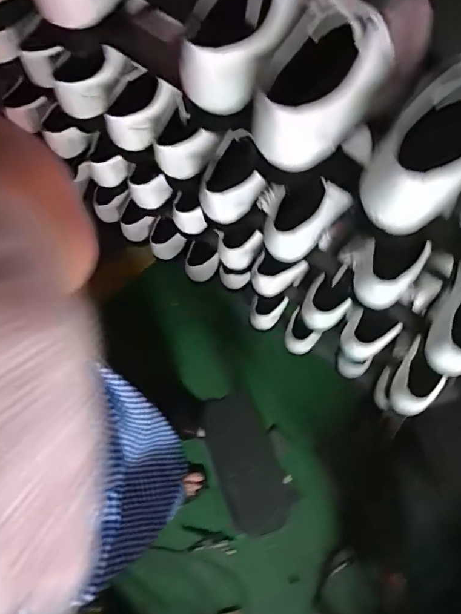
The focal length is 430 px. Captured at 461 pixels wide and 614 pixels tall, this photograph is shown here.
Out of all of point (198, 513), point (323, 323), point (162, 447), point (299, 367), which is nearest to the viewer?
point (162, 447)

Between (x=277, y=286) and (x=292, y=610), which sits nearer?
(x=277, y=286)

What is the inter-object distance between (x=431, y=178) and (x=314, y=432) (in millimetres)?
1028

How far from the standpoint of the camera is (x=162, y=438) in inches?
27.76

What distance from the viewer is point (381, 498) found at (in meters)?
1.35

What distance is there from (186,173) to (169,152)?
0.04 metres

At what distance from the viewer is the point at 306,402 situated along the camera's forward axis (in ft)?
4.04

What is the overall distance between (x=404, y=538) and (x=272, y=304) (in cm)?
88.8

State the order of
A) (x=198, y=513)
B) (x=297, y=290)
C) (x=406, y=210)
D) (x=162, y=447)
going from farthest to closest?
1. (x=198, y=513)
2. (x=297, y=290)
3. (x=162, y=447)
4. (x=406, y=210)

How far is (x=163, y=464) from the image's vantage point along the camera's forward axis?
712mm

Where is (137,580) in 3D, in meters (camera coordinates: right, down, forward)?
(-0.271, 0.803, 1.196)

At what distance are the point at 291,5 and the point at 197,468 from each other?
125.9 centimetres

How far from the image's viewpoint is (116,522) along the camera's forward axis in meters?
0.56

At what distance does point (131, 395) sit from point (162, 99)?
46.6cm

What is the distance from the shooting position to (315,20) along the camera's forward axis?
41.5cm

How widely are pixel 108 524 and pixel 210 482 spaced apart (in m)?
0.87

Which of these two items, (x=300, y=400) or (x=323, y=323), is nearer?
(x=323, y=323)

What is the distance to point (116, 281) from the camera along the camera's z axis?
1.53m

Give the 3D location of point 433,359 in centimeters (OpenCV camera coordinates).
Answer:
(28.3, 7.4, 56.5)

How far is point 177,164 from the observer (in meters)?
0.73

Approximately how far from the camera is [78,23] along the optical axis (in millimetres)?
562

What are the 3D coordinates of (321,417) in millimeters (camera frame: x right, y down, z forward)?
(277, 336, 1234)

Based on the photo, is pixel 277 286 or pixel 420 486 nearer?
pixel 277 286
